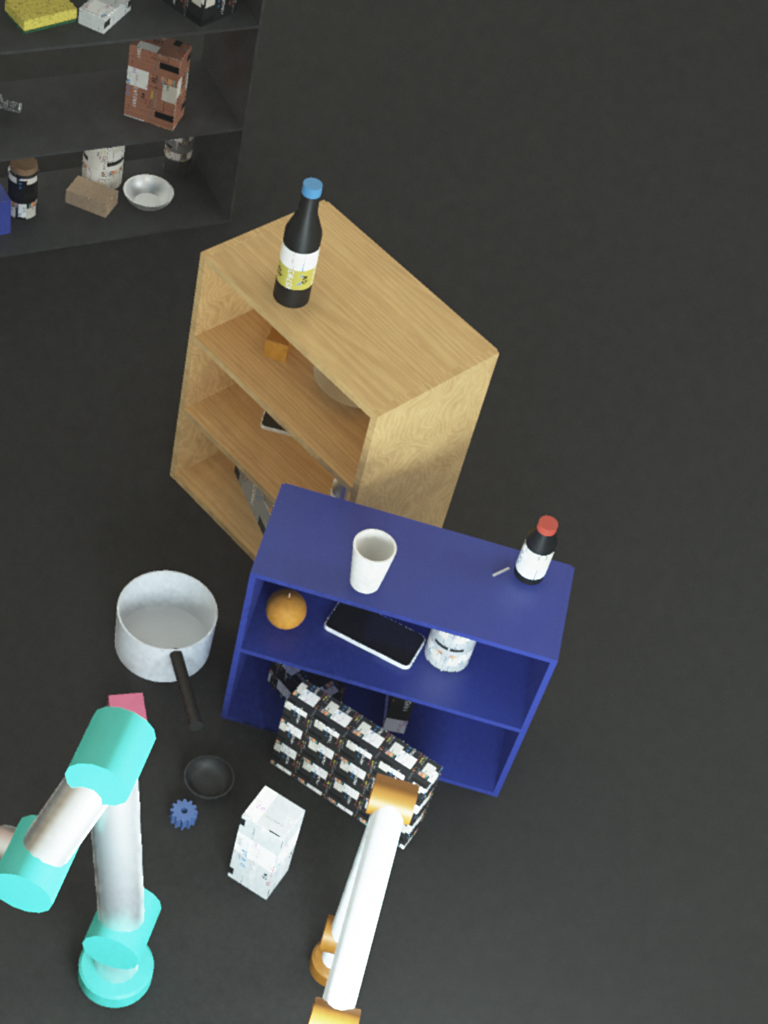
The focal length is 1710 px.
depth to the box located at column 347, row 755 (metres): 2.72
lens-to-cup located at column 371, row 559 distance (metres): 2.63
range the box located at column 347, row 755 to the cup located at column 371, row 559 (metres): 0.33
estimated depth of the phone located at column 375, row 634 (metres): 2.80
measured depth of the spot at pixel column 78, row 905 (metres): 2.62
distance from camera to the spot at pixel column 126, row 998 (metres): 2.51
